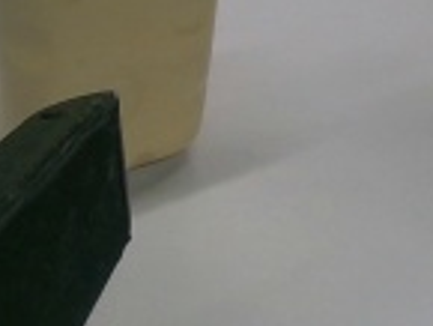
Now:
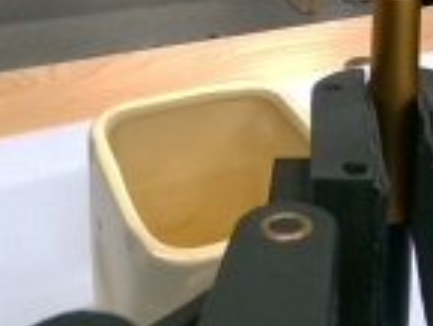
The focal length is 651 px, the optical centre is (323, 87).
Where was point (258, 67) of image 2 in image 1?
out of view
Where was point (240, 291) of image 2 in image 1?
on the gripper
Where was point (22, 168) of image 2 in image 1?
out of view
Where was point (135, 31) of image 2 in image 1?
out of view
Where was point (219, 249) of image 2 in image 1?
out of view
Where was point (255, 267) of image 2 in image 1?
on the gripper
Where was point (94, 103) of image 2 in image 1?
out of view
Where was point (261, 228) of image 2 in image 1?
on the gripper
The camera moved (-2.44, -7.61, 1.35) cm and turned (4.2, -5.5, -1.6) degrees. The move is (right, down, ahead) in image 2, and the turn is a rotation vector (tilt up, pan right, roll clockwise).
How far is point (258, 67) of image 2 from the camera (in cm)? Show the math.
In image 1: out of view, so can't triangulate
Depth ≈ 51.1 cm
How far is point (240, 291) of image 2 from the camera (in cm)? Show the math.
In image 1: it moves with the camera, so can't triangulate
Depth ≈ 6.0 cm
